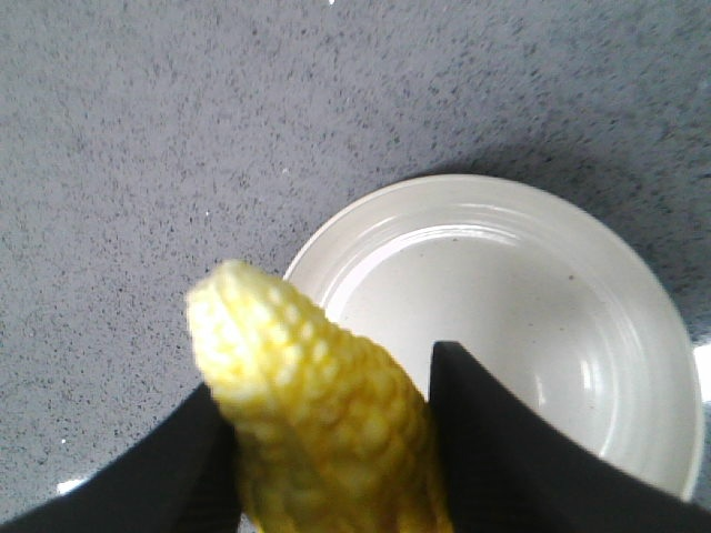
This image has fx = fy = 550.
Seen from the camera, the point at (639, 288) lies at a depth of 9.0 inches.
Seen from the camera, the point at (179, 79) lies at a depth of 14.0 inches.
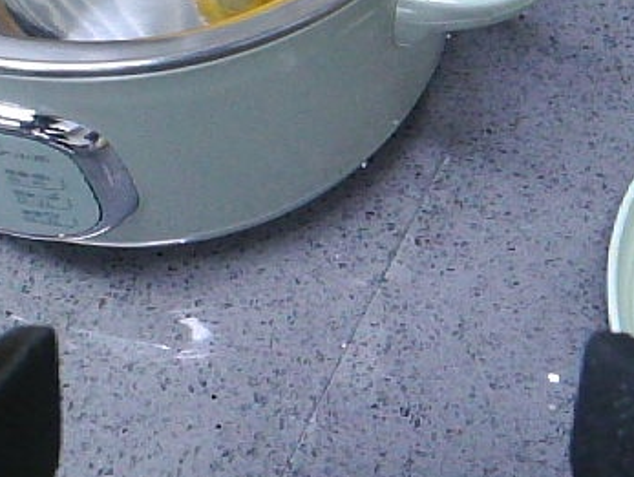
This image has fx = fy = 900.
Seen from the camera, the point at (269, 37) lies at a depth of 9.5 inches.
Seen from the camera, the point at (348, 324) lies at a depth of 13.8 inches.
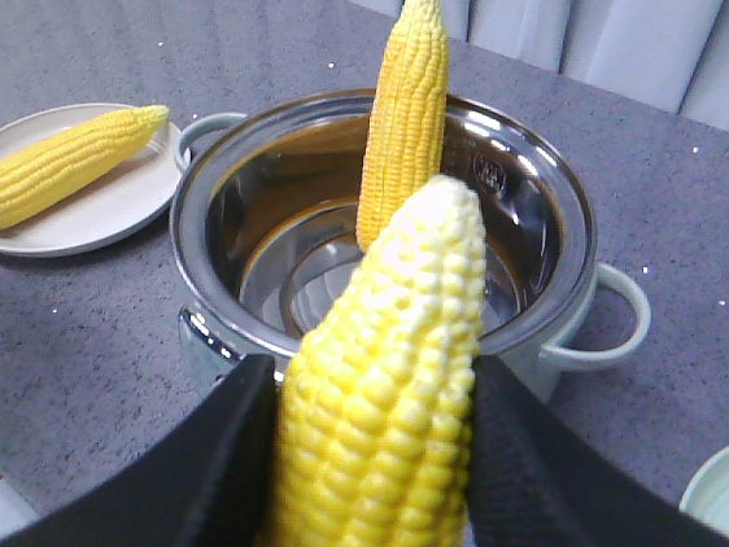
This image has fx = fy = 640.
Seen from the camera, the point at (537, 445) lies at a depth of 3.4 inches.
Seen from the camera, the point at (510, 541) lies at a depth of 3.6 inches.
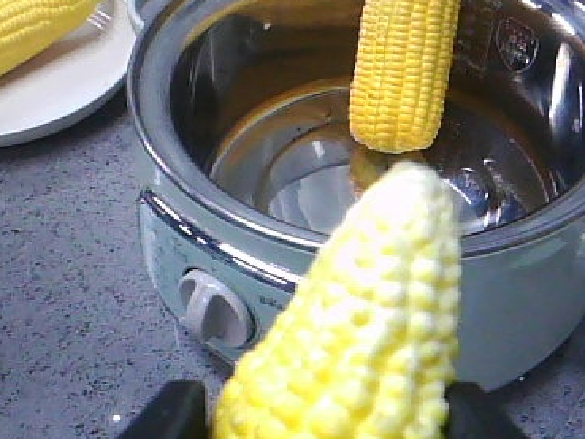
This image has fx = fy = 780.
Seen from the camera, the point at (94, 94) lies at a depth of 22.0 inches.
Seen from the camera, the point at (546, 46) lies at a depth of 16.2 inches.
